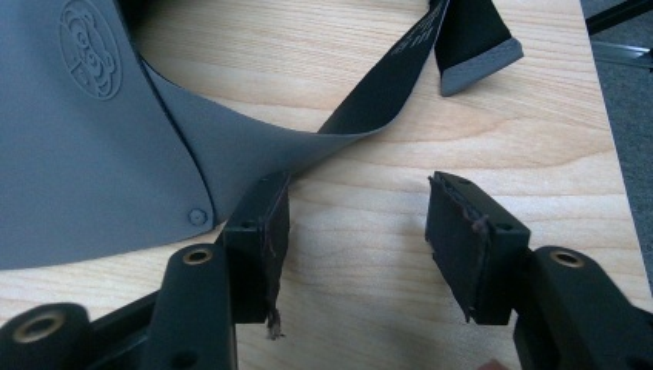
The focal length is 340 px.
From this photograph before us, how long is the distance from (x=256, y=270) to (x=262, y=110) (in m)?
0.085

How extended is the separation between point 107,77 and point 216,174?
0.038m

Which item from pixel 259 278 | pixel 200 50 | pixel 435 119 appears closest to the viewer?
pixel 259 278

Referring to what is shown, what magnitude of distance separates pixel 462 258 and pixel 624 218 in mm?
81

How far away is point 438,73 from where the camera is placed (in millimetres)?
149

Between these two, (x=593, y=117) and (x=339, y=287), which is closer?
(x=339, y=287)

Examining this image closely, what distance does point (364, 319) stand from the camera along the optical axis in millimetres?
98

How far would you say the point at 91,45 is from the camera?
0.284 ft

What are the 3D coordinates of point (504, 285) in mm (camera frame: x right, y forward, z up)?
(37, 69, -21)

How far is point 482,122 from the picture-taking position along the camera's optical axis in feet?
0.443

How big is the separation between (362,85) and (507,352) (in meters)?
0.108

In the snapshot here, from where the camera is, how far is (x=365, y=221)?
11.4cm

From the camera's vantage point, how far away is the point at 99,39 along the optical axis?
0.085 meters

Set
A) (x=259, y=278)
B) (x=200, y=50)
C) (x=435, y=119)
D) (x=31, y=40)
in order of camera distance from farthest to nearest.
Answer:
(x=200, y=50) > (x=435, y=119) > (x=31, y=40) > (x=259, y=278)

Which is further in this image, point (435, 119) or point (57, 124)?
point (435, 119)

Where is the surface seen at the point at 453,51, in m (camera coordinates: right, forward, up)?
(0.054, 0.141, 0.056)

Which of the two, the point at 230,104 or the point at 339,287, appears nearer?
the point at 339,287

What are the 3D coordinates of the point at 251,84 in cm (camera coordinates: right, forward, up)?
(-3.2, 14.6, 4.4)

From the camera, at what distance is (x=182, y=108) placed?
0.089 metres

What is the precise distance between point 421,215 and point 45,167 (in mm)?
121

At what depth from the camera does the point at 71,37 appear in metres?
0.088

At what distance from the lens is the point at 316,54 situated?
15.6 cm
